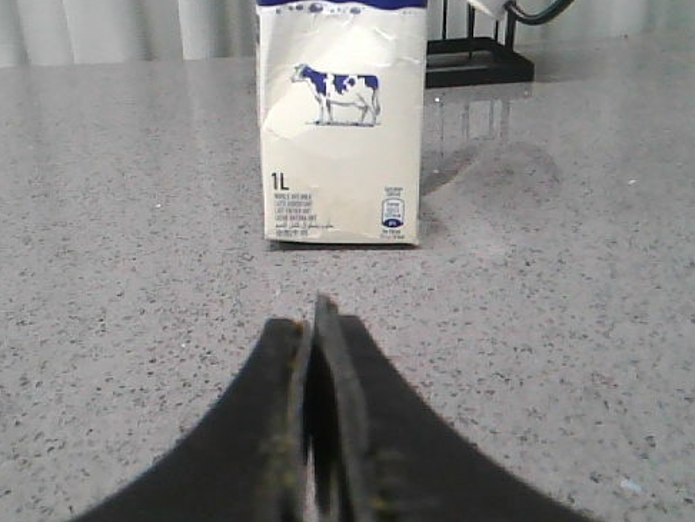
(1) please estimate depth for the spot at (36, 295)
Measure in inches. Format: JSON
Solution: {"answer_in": 12.2}
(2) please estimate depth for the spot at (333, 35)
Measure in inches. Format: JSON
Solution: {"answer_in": 11.5}
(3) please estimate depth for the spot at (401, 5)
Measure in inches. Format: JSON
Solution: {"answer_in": 11.1}
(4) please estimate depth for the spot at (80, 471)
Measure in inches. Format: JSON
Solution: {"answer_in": 8.5}
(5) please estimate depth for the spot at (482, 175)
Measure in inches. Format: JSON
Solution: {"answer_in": 16.7}
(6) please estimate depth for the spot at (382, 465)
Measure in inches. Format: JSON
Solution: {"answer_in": 2.9}
